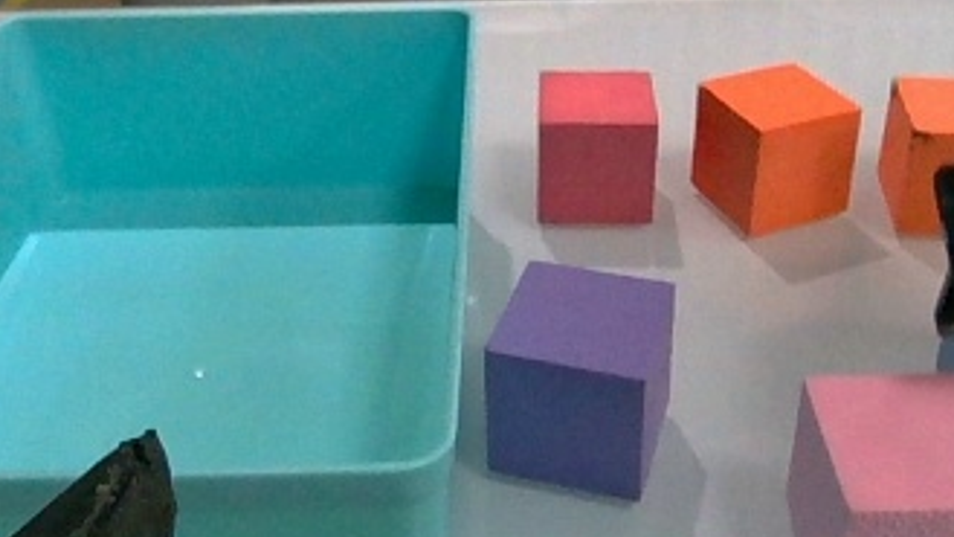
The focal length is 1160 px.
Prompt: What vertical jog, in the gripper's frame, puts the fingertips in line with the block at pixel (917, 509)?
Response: 18.7 cm down.

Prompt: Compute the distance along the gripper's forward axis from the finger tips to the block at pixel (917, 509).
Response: 16.9 cm.

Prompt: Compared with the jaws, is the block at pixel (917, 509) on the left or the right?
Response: Right.

